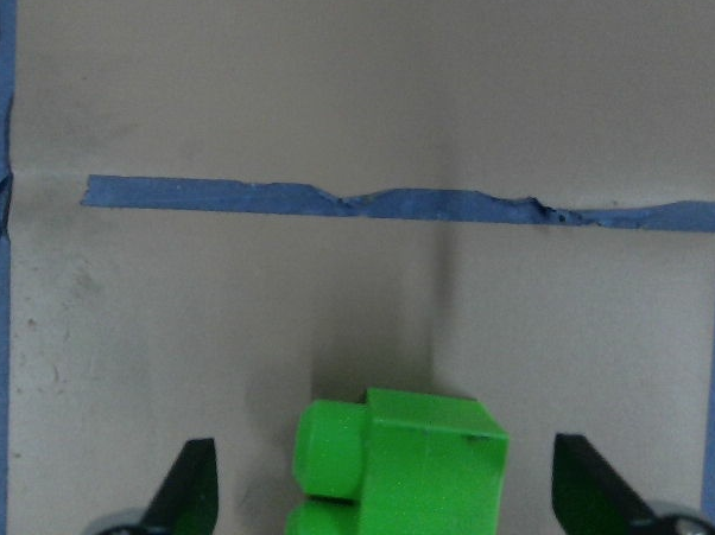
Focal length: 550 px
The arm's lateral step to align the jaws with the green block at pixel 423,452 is 11 mm right.
